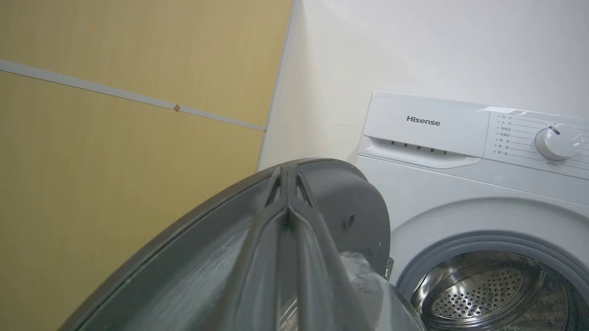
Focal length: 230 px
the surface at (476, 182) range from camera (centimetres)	35.9
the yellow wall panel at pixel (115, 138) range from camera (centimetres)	52.8
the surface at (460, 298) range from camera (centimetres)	66.8
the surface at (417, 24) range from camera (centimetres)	78.3
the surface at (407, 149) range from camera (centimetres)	39.7
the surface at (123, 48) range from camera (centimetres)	48.4
